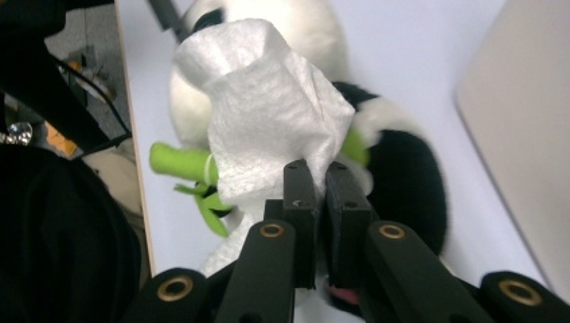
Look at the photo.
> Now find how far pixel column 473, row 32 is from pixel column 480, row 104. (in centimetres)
around 11.8 centimeters
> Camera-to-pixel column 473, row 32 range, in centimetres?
around 30.2 centimeters
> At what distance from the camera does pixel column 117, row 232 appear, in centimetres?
around 35.0 centimeters
